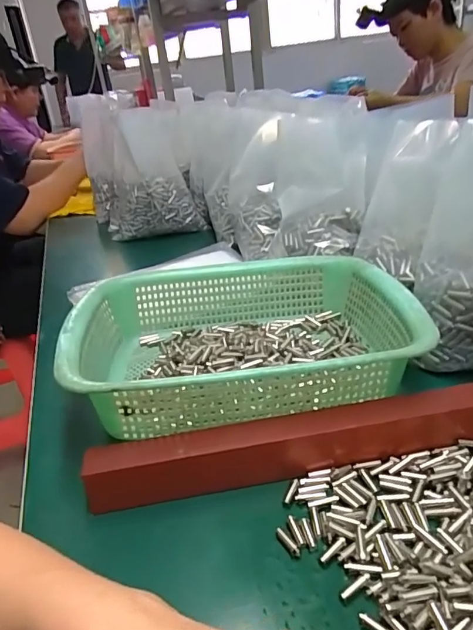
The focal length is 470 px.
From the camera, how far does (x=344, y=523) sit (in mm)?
291

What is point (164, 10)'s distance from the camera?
4.569ft

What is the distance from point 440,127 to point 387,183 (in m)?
0.104

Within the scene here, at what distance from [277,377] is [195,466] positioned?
0.281 feet

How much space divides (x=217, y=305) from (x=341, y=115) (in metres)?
0.317

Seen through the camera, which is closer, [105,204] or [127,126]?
[127,126]

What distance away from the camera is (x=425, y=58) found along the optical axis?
4.518ft

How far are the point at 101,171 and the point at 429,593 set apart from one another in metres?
0.987

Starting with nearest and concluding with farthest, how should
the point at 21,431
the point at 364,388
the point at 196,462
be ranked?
the point at 196,462
the point at 364,388
the point at 21,431

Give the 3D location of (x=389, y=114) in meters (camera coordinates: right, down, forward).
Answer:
(0.193, -0.253, 0.587)

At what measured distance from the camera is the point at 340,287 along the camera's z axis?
51.6cm

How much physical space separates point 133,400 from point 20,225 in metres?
0.901

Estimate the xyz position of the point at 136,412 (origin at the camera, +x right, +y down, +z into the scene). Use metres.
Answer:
(-0.074, 0.072, 0.345)

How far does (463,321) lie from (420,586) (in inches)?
8.68

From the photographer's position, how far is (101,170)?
40.17 inches

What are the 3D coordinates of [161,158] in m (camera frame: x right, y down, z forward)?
(-0.151, -0.314, 0.934)

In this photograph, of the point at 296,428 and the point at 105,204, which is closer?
the point at 296,428

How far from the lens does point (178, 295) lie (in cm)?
52.1

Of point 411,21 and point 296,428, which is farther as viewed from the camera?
point 411,21

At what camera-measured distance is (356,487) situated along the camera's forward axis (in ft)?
1.048

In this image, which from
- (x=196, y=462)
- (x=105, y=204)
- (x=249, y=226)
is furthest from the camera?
(x=105, y=204)

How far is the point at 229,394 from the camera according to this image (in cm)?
34.6

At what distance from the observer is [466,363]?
41.0 cm
